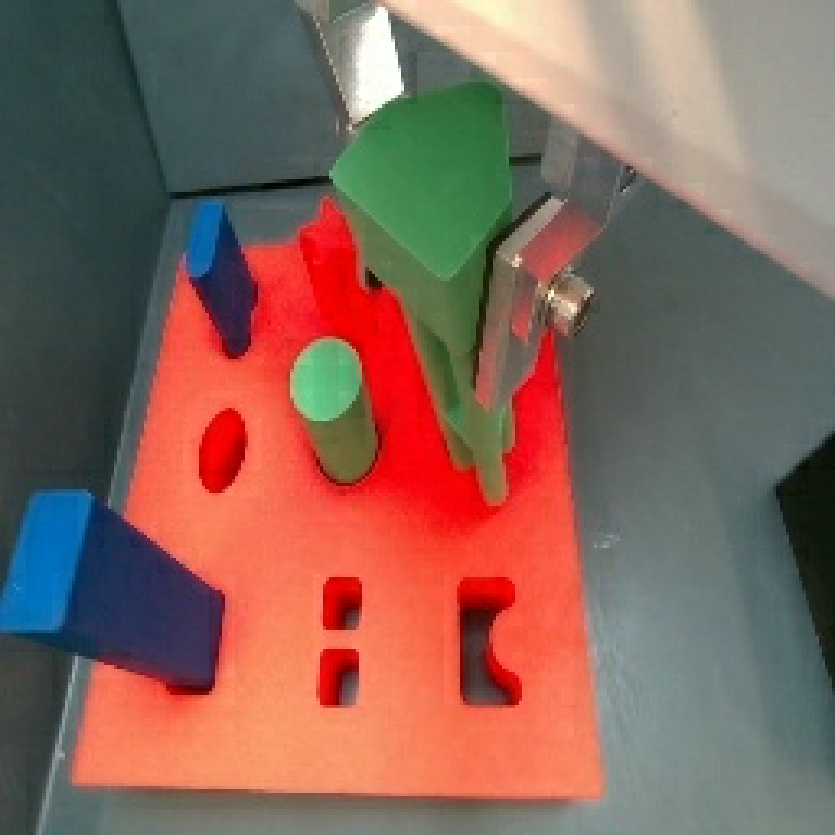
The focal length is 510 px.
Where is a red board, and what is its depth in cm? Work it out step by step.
Position in the image: (415, 539)
Edge pixels: (129, 514), (573, 527)
Size in the image = sqrt((573 - 129)^2 + (527 - 514)^2) = 444 px
Actual size: about 22.7 cm
Distance from the camera = focal length * actual size / size in the image = 510 * 22.7 / 444 = 26.1 cm
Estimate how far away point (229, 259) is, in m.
0.277
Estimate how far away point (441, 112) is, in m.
0.118
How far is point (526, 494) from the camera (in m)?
0.253
